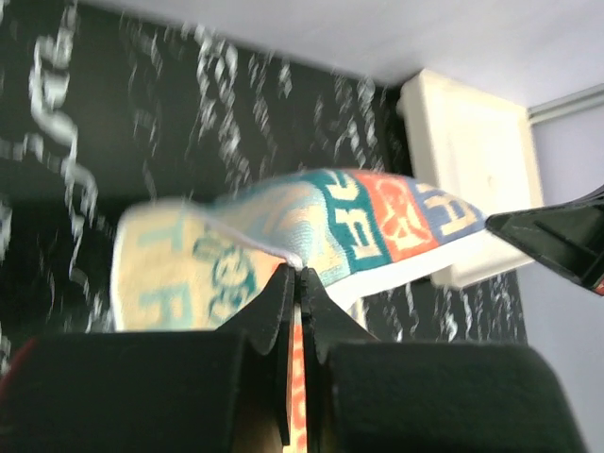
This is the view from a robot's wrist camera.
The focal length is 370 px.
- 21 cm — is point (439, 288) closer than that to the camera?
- no
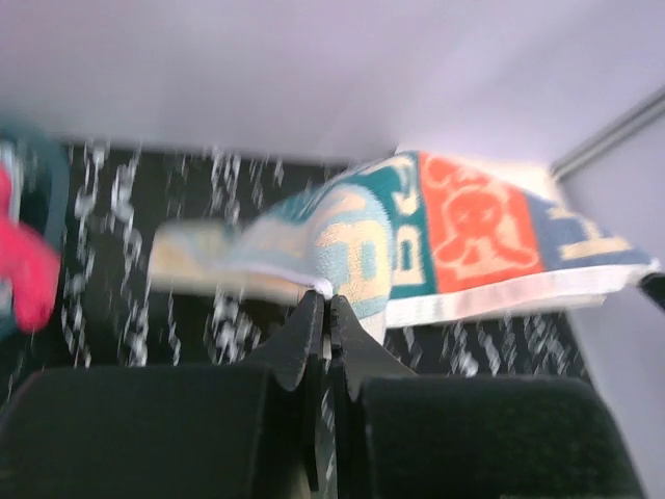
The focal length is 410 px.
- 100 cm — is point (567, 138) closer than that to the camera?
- yes
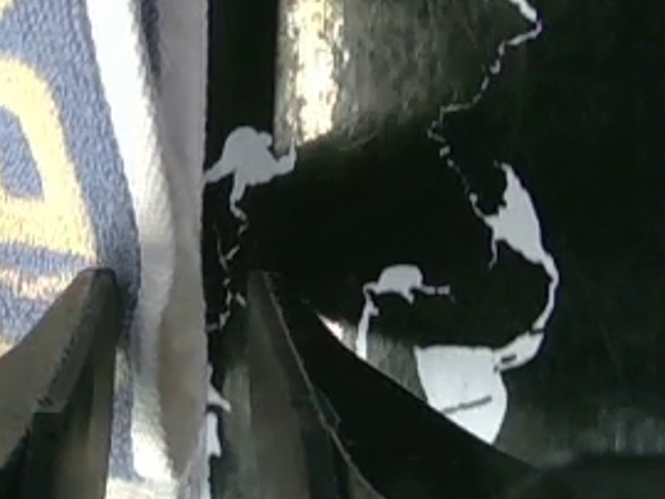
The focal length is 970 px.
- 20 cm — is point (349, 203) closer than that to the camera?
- yes
